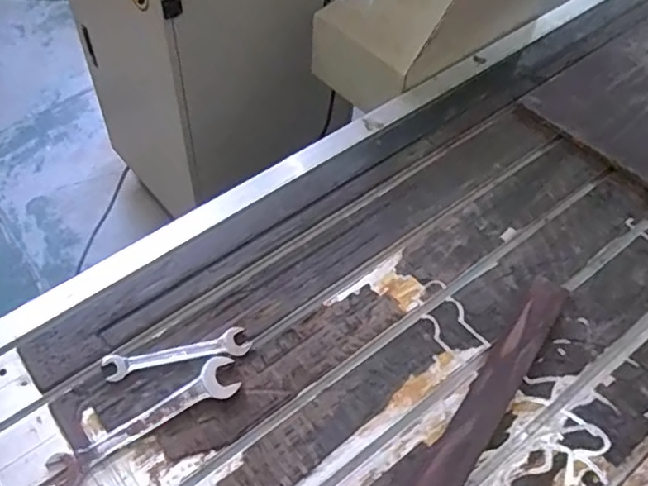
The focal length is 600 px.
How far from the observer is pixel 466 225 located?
0.953m

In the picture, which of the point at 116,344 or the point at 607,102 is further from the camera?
the point at 607,102

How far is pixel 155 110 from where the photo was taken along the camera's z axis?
5.937 feet

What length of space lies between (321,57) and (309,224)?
46.1 centimetres

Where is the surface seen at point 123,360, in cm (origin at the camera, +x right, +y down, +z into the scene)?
(-26.6, 15.6, 77.4)

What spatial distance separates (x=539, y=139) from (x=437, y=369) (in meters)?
0.491

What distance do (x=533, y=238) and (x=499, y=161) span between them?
0.543 ft

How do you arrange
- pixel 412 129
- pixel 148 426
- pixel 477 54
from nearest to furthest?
pixel 148 426
pixel 412 129
pixel 477 54

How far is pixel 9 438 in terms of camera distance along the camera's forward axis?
71.2cm

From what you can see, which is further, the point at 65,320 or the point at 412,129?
the point at 412,129

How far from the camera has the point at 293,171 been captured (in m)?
1.006

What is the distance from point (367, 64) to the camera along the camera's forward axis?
1222mm

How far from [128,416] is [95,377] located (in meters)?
0.074

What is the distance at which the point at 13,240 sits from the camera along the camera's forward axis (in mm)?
1820

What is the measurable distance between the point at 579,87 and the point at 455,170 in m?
0.322

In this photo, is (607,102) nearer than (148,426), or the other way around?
(148,426)

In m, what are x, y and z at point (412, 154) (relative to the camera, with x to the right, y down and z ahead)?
(0.150, -0.150, 1.048)

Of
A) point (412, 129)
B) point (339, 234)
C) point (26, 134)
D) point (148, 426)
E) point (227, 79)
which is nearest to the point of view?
point (148, 426)

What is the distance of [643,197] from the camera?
3.272 feet

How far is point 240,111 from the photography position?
1473 millimetres

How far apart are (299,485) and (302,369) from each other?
148 millimetres

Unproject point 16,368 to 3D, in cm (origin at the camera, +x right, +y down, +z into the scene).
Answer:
(-40.7, 16.6, 76.3)

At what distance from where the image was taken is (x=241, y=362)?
0.785 meters
